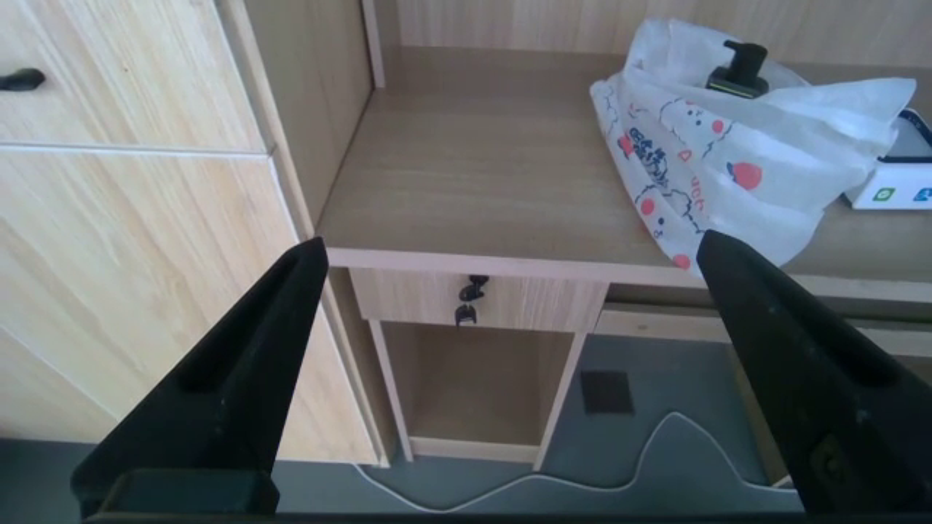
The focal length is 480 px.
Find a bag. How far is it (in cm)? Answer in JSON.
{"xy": [736, 165], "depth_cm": 39.5}
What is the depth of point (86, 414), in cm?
83.1
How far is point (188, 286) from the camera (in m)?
0.533
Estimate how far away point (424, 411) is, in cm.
94.3
